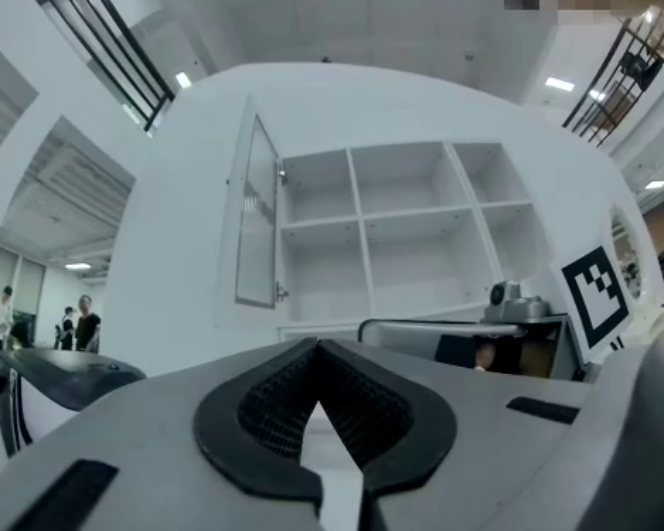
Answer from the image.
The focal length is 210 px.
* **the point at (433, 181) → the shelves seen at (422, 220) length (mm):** 325
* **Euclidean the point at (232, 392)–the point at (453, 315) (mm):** 666
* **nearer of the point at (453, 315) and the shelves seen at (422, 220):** point at (453, 315)
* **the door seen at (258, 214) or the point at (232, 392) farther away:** door seen at (258, 214)
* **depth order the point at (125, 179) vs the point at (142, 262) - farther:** point at (125, 179)
